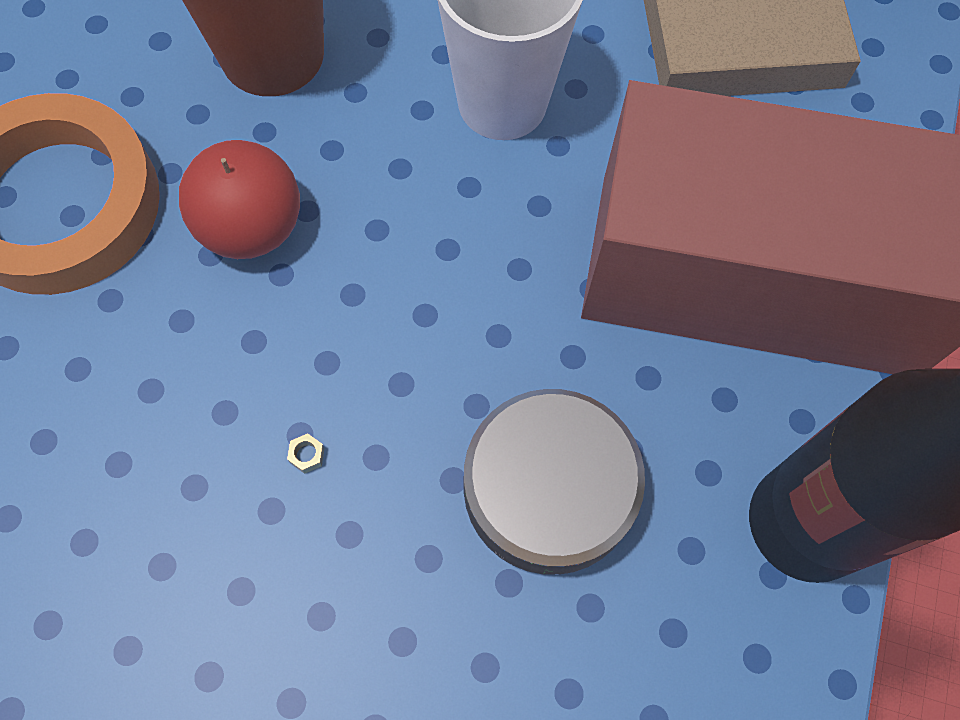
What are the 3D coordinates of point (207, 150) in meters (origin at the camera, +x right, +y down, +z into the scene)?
(-0.137, -0.106, 0.497)

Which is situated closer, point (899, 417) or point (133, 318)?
point (899, 417)

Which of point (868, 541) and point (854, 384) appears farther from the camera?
point (854, 384)

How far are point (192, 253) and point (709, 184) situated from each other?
0.274 m

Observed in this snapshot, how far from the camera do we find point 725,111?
0.461 m

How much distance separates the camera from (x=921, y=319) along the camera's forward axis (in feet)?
1.481

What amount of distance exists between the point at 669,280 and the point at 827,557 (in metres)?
0.142

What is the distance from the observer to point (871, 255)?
1.430ft

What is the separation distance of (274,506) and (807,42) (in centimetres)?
38.7

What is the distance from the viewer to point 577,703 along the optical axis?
45.5 centimetres

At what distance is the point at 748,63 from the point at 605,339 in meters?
0.179

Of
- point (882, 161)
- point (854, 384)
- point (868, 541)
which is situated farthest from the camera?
point (854, 384)

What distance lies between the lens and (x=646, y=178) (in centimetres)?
44.8

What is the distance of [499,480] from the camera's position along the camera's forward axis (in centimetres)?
45.5

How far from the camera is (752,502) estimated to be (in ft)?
1.591

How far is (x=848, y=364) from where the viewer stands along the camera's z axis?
512 mm

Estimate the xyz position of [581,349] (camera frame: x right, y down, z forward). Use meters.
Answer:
(0.053, -0.006, 0.516)
